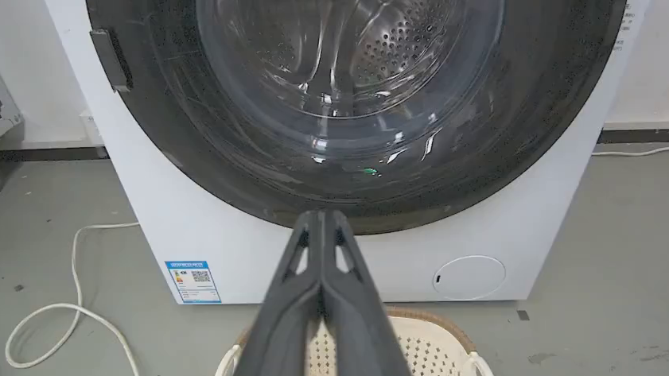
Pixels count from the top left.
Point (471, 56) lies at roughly 16.9 inches from the camera.
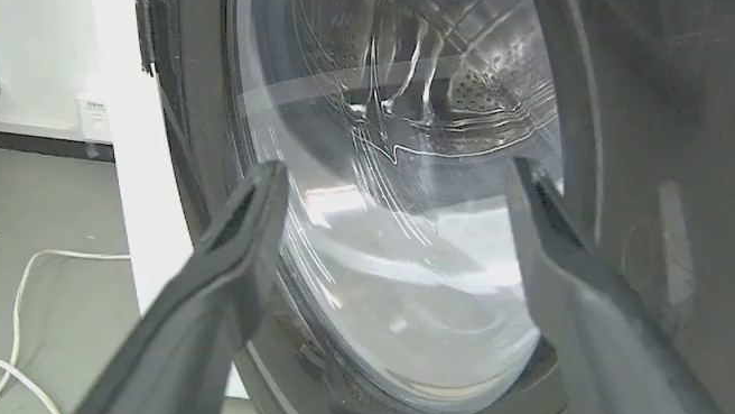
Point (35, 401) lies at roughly 27.9 inches from the camera.
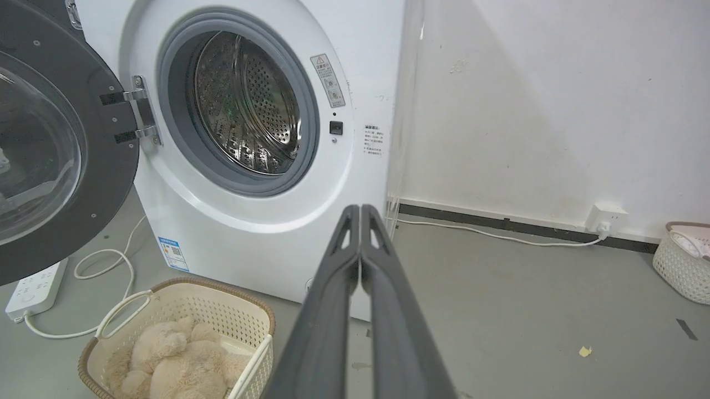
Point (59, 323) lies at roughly 25.0 inches from the camera.
